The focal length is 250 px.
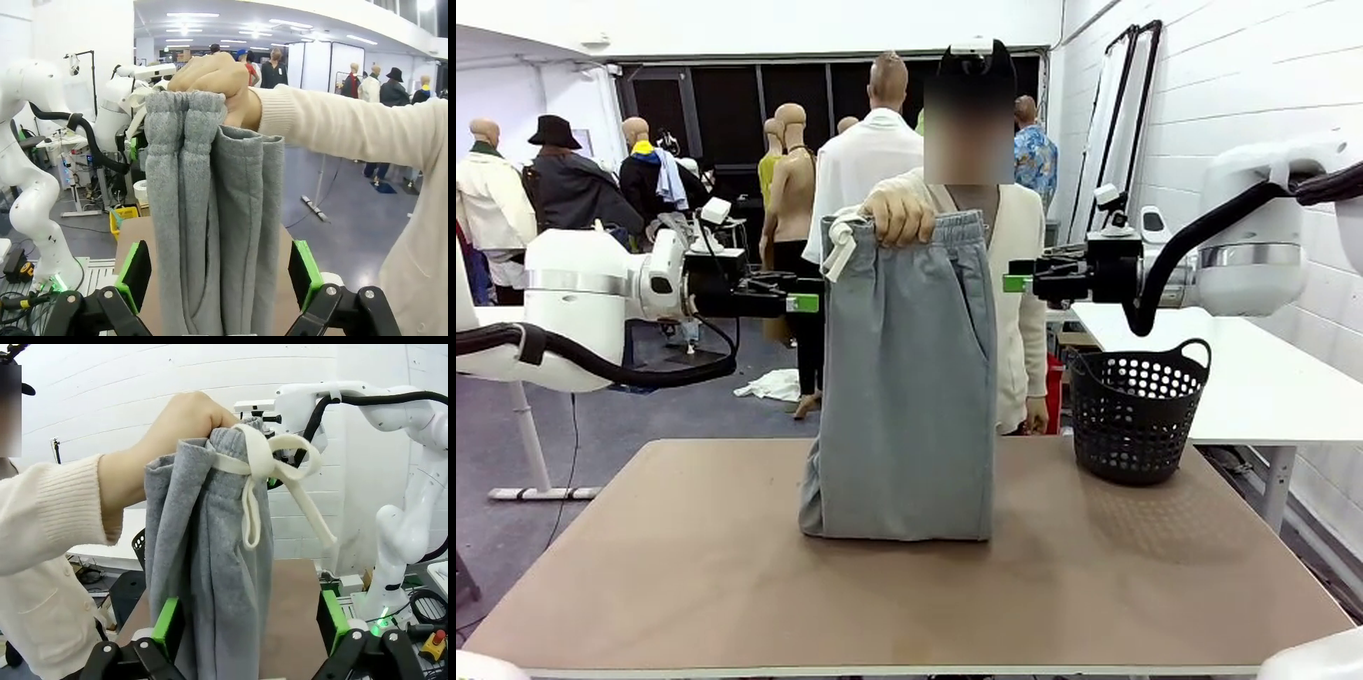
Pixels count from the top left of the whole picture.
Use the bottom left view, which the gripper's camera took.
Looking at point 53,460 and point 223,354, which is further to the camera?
point 53,460

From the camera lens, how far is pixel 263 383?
1.535 meters

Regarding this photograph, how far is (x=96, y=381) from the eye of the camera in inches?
65.12

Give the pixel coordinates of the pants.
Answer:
(210, 576)

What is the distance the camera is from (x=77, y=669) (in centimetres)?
51.0

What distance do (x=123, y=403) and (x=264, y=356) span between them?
1089mm

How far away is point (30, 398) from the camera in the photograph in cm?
173.9

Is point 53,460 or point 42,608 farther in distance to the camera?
point 53,460

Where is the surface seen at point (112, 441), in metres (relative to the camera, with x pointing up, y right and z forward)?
(0.579, -0.872, 1.815)

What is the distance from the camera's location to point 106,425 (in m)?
1.774

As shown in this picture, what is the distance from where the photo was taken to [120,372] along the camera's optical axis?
161.4 cm

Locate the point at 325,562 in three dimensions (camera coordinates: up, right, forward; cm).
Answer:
(-38.0, 81.5, 188.2)

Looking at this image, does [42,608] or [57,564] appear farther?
[57,564]

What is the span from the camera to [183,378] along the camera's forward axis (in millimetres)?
1589

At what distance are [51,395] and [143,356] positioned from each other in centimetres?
98.2

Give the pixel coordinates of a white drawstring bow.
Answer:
(269, 463)

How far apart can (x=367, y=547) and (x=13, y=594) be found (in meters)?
2.078

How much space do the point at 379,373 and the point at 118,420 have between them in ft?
6.393

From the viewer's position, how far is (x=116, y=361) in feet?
5.181
